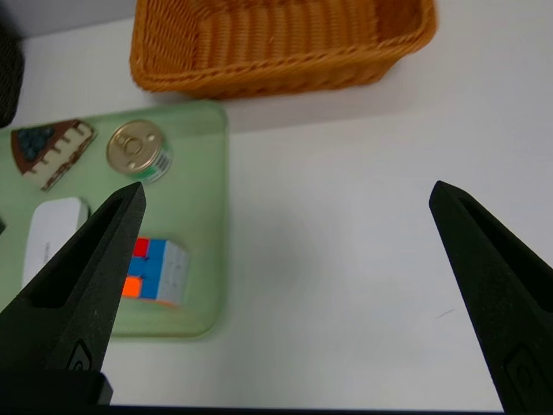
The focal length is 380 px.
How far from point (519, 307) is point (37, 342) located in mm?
90

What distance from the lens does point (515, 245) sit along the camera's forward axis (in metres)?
0.088

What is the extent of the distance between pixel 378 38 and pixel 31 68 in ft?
1.559

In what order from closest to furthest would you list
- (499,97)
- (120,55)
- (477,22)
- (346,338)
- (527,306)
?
(527,306), (346,338), (499,97), (477,22), (120,55)

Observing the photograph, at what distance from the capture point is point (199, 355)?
354 millimetres

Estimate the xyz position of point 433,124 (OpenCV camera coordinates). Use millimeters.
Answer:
(160, -85, 392)

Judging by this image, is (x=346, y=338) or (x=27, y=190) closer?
(x=346, y=338)

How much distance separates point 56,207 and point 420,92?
41.6 cm

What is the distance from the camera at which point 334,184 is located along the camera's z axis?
38.8 cm

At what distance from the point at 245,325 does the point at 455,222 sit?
0.940 feet

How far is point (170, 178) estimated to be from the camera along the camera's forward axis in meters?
0.418

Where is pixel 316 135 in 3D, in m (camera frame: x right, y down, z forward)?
(0.042, -0.078, 0.409)

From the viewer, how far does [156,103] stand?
0.457 metres

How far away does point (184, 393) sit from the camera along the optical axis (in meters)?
0.345

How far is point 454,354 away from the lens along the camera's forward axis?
12.69 inches

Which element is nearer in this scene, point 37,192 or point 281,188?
point 281,188

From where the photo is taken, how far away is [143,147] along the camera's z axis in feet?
1.303

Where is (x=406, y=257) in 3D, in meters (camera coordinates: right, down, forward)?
(0.120, 0.046, 0.354)

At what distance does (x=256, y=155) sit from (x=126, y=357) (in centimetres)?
24.9

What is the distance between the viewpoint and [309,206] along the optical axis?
384 millimetres

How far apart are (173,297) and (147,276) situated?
0.038 m

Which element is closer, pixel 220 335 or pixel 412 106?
pixel 220 335

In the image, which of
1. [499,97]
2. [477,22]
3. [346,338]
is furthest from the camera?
[477,22]
